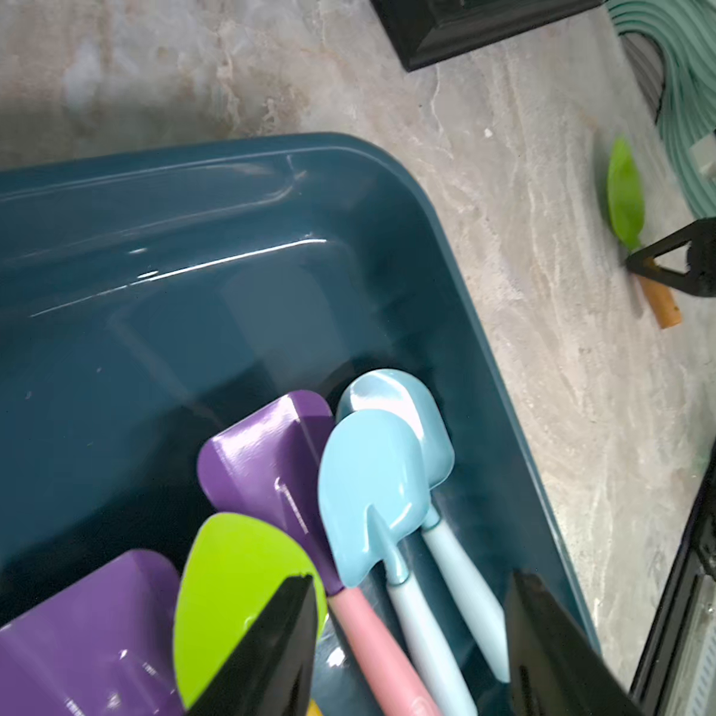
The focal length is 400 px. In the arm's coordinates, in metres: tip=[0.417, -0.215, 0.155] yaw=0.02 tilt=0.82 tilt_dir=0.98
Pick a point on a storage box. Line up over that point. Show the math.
Storage box: at (91, 280)
Where the gripper would land: (284, 510)
Gap right in the picture ≈ -0.086 m
Gap up in the picture ≈ 0.096 m
Picture right, in the arm's axes = (cos(yaw), sin(yaw)) = (cos(0.02), sin(0.02)) = (1.000, 0.020)
Picture up, in the arm's axes = (-sin(yaw), cos(yaw)) = (-0.020, 1.000)
Move = gap right × picture right + gap up × picture up = -0.086 × (1.000, 0.020) + 0.096 × (-0.020, 1.000) = (-0.088, 0.094) m
New position = tip + move = (0.417, -0.215) + (-0.088, 0.094) = (0.329, -0.121) m
Length of the move = √((-0.088)² + 0.094²) = 0.129 m
Already lined up (within 0.02 m)? 0.129 ≥ 0.02, so no
